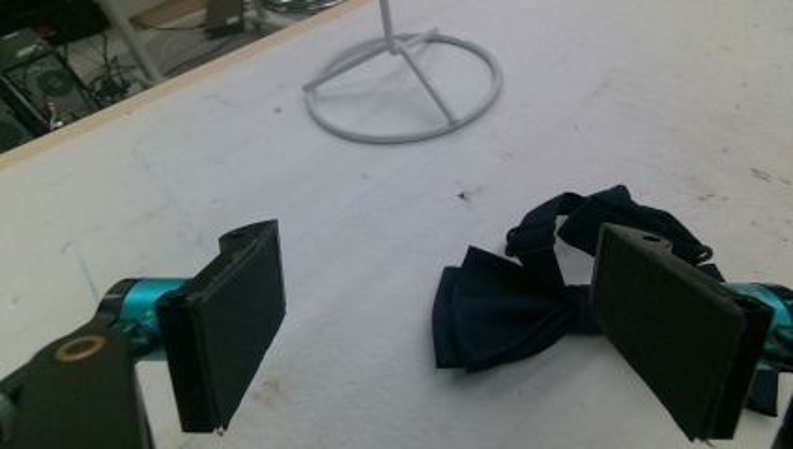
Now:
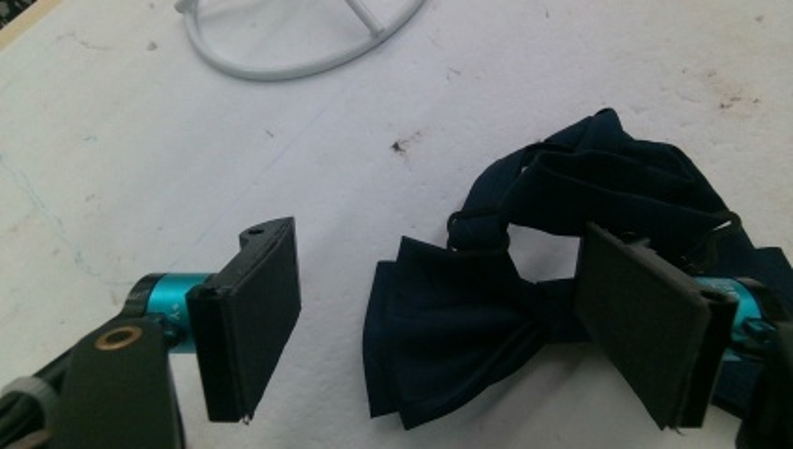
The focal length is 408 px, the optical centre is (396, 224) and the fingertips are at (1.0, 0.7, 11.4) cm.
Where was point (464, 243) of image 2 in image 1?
[520, 248]
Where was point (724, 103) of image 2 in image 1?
[703, 197]
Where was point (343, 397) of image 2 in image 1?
[408, 360]
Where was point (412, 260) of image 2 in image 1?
[475, 262]
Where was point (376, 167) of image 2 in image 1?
[445, 207]
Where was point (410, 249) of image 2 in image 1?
[474, 255]
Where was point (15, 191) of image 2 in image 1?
[155, 190]
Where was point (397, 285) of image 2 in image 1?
[461, 280]
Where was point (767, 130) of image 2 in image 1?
[734, 217]
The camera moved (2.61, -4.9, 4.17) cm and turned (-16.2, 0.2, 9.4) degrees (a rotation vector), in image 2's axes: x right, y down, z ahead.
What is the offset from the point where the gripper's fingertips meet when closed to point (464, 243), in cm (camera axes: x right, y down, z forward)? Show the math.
Same point in image 1: (520, 248)
Lens distortion: small
Corrected for the turn = (520, 248) rotated by (16.2, -0.2, -9.4) degrees = (515, 110)
Disparity in y = 110 - 243 = -133 px
Pixels from centre = 110 - 224 = -114 px
Depth = (focal length * move down - pixels from centre * move ahead) / disparity = (408 * (-4.9) - (-114) * 4.17) / (-133) = (-1999.2 - (-475.38)) / (-133) = -1523.82 / (-133) = 11.5 cm
Right of the camera = (x - centre x) * depth / focal length = (464 - 396) * 11.5 / 408 = 1.9 cm
Down from the camera = (y - centre y) * depth / focal length = (243 - 224) * 11.5 / 408 = 0.5 cm
From the fingertips = (right, down, depth) - fingertips = (1.9, 0.5, 11.5) - (1.0, 0.7, 11.4) = (0.9, -0.2, 0.1) cm
If I closed now, would that point be between the fingertips? yes
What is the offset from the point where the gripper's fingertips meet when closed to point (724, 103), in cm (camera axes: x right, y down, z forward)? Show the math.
Same point in image 1: (703, 197)
Lens distortion: small
Corrected for the turn = (703, 197) rotated by (16.2, -0.2, -9.4) degrees = (706, 21)
Disparity in y = 21 - 103 = -82 px
Pixels from centre = 21 - 224 = -203 px
Depth = (focal length * move down - pixels from centre * move ahead) / disparity = (408 * (-4.9) - (-203) * 4.17) / (-82) = (-1999.2 - (-846.51)) / (-82) = -1152.69 / (-82) = 14.1 cm
Right of the camera: about 11.5 cm
Down from the camera: about -4.2 cm
From the fingertips = (right, down, depth) - fingertips = (11.5, -4.2, 14.1) - (1.0, 0.7, 11.4) = (10.5, -4.9, 2.7) cm
If I closed now, would that point be between the fingertips? no
